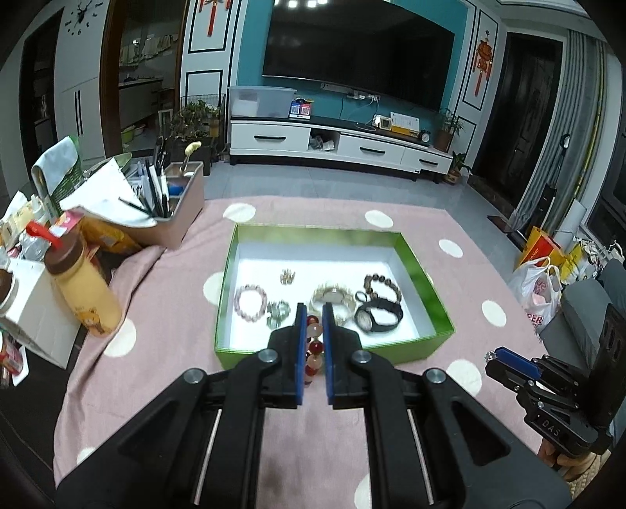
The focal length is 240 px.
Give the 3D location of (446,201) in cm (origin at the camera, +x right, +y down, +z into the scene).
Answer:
(120.5, -42.1, 190.6)

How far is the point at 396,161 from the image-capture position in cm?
192.4

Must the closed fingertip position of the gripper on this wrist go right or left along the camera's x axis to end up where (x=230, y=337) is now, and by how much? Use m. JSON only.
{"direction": "left", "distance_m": 0.105}

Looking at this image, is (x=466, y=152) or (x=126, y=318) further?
(x=466, y=152)

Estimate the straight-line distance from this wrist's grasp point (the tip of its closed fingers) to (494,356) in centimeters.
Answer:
18.1

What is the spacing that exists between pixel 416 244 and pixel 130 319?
56.6 cm

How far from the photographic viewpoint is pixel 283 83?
5.360 feet

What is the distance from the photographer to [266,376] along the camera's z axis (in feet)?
0.239

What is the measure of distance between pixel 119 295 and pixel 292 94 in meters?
1.666

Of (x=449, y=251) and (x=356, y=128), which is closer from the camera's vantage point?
(x=449, y=251)

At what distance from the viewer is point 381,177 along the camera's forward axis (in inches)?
79.09

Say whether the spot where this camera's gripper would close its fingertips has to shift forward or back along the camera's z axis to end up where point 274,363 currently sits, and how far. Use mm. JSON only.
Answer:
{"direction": "back", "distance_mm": 55}

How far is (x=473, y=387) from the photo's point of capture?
0.829 ft

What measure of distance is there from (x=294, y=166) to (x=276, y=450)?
1.903 m

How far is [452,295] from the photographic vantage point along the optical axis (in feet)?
1.299

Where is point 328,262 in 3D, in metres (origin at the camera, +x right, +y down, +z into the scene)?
(0.027, 0.025, 0.414)

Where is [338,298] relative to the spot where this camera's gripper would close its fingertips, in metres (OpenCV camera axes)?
(0.036, 0.036, 0.204)

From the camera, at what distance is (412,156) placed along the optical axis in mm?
1902

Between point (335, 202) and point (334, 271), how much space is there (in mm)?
238

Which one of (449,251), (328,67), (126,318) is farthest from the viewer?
(328,67)

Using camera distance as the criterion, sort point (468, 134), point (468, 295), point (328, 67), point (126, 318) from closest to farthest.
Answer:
point (126, 318), point (468, 295), point (328, 67), point (468, 134)

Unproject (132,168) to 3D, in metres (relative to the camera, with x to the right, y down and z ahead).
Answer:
(-0.398, -0.174, 0.397)

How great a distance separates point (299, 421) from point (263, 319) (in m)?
0.144

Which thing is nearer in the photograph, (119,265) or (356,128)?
(119,265)

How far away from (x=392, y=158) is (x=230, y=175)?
133.7cm

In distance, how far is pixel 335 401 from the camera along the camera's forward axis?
65mm

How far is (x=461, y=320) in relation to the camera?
1.151ft
